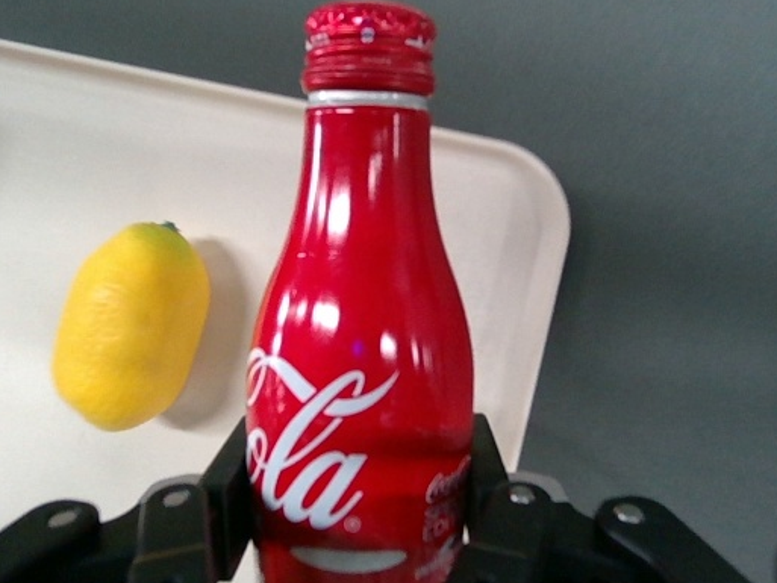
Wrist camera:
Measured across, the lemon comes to 4.8 centimetres.
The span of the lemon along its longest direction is 7.4 centimetres.
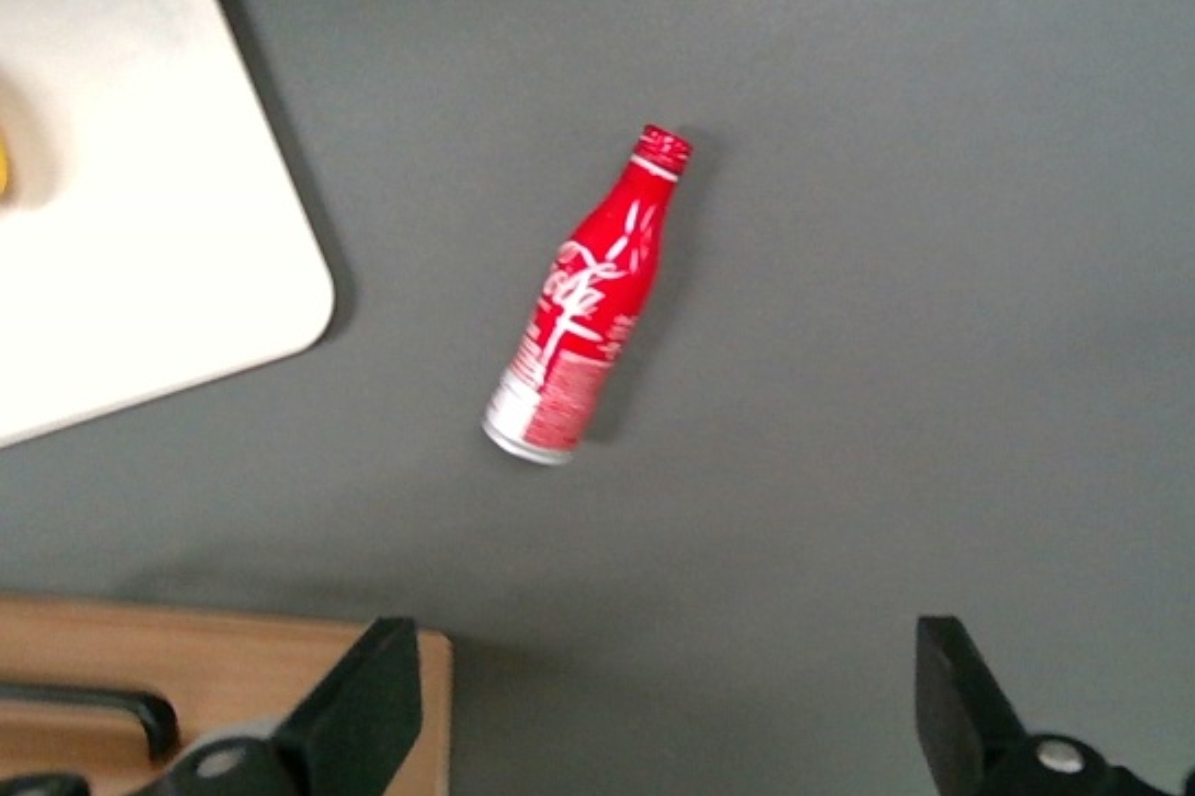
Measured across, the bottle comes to 5.0 centimetres.
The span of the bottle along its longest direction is 18.8 centimetres.
